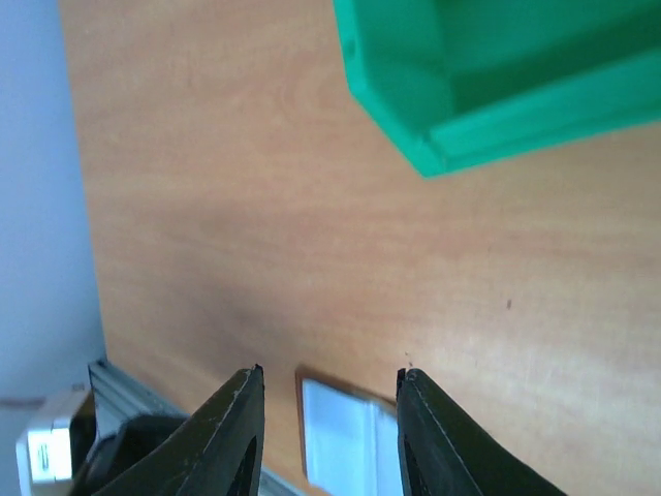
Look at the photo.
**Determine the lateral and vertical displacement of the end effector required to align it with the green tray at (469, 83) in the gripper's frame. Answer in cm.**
Shift 7.3 cm to the right and 5.6 cm up.

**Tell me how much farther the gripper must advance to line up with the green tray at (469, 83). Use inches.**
6.2 in more.

